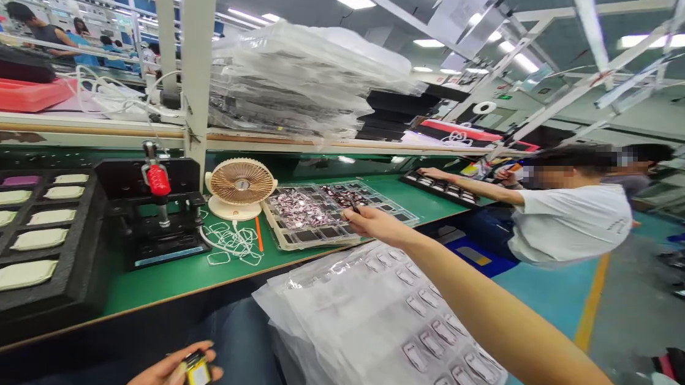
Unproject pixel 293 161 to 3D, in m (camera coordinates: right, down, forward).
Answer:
(-0.305, -0.276, 1.273)

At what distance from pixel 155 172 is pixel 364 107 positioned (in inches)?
19.50

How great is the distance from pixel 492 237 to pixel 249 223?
5.277 ft

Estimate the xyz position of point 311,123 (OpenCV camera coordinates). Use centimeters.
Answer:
(-7.3, -21.9, 48.4)

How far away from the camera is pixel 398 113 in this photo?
2.572 ft

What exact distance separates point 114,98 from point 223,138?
262 mm

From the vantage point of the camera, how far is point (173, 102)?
0.325 m

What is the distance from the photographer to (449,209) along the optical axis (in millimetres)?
1124

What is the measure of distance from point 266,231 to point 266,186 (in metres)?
0.159

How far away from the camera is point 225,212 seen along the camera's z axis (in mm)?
448

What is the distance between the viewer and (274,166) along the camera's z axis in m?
1.189

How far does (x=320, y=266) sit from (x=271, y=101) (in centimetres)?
50.6

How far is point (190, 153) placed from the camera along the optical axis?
0.331 m

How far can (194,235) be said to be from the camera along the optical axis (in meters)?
0.335

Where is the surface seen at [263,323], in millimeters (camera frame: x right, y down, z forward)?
(-181, 432, 436)

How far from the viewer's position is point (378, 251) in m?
0.619

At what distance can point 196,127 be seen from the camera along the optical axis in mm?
304

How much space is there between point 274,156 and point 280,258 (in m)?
0.936
